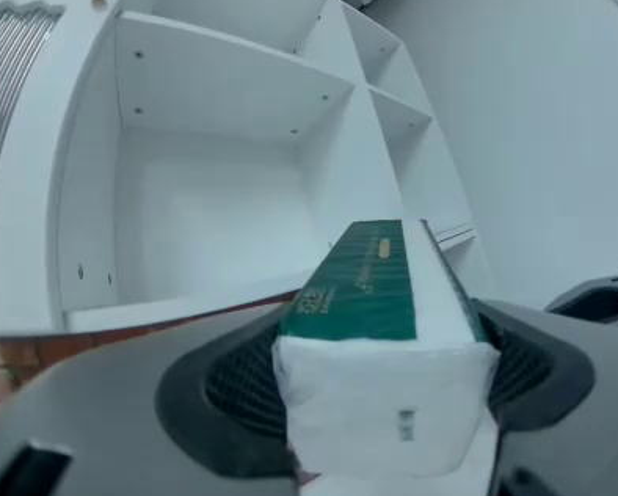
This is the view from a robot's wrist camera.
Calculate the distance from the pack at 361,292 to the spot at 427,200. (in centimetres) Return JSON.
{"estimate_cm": 58.1}
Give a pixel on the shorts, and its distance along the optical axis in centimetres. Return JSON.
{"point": null, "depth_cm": null}
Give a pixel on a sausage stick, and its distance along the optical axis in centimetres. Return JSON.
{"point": null, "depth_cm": null}
